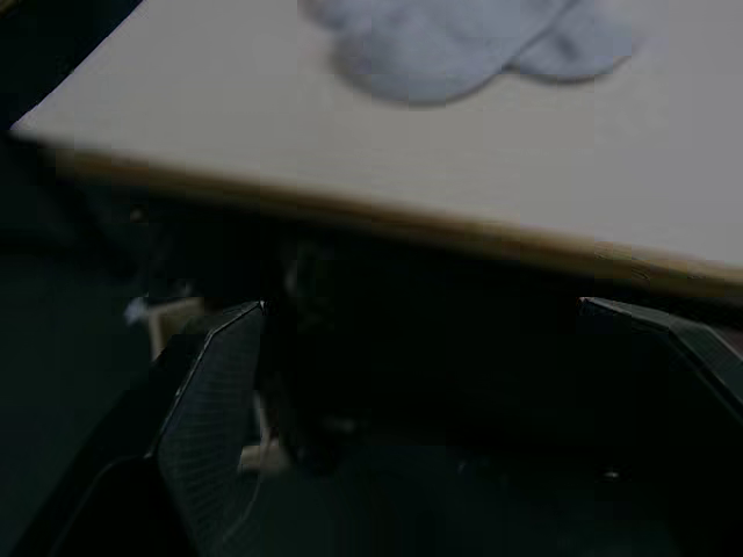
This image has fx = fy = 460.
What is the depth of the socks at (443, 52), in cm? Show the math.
Physical span ~ 16.9 cm
Edge pixels: (332, 52), (632, 52)
Apparent span = 632 - 332 = 300 px
Distance from the camera = focal length * physical span / apparent span = 460 * 16.9 / 300 = 25.9 cm
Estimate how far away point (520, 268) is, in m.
0.200
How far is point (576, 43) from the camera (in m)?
0.250
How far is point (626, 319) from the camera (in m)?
0.083
